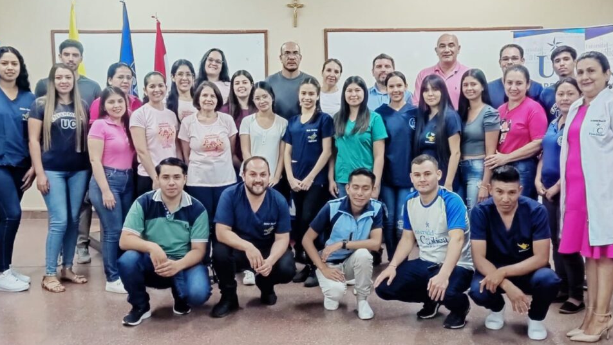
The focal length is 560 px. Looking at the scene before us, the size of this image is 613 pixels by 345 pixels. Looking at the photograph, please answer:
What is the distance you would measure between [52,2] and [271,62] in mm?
2590

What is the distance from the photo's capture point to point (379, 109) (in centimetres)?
396

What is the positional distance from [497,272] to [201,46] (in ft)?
14.9

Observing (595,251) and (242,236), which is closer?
(595,251)

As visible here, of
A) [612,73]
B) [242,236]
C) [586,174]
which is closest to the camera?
[586,174]

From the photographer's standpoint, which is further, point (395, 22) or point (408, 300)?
point (395, 22)

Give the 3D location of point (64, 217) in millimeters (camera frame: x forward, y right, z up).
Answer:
(3759, -1642, -307)

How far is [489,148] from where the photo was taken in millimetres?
3613

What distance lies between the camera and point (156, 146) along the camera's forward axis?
3769mm

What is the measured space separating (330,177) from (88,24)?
157 inches

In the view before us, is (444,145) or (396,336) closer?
(396,336)

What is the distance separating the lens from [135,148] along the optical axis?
3733 mm

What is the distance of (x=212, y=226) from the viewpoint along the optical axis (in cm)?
367

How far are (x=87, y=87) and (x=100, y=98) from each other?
18.1 inches

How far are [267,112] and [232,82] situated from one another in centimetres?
44

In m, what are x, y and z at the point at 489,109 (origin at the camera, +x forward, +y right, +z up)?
(3.63, 1.16, 0.41)

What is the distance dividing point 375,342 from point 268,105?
1736mm

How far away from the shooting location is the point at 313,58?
6.52 metres

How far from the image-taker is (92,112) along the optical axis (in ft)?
12.3

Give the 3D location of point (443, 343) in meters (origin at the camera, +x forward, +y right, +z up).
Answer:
(2.89, 0.70, -0.87)

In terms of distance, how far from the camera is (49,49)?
637cm

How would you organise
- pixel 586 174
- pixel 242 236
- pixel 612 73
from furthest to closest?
pixel 612 73, pixel 242 236, pixel 586 174

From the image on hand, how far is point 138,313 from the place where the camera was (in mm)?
3165
